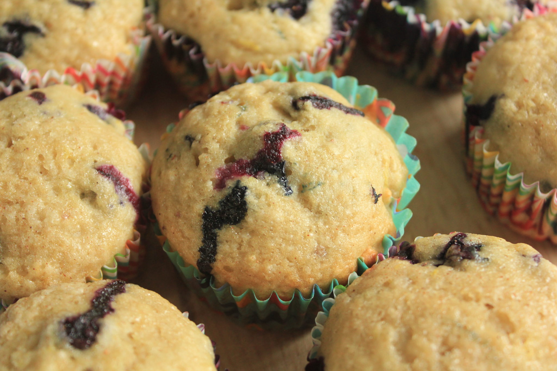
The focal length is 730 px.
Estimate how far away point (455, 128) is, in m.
0.239
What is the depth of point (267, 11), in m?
0.214
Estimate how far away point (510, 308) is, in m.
0.154
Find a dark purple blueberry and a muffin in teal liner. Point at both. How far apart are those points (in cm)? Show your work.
Dark purple blueberry: pixel (217, 221), depth: about 17.6 cm
Muffin in teal liner: pixel (282, 192), depth: about 17.5 cm
Difference in the image plane: about 1.7 cm
Depth difference = 17.6 - 17.5 = 0.1 cm
Straight-line distance = sqrt(difference in the image plane^2 + depth difference^2) = sqrt(1.7^2 + 0.1^2) = 1.7 cm
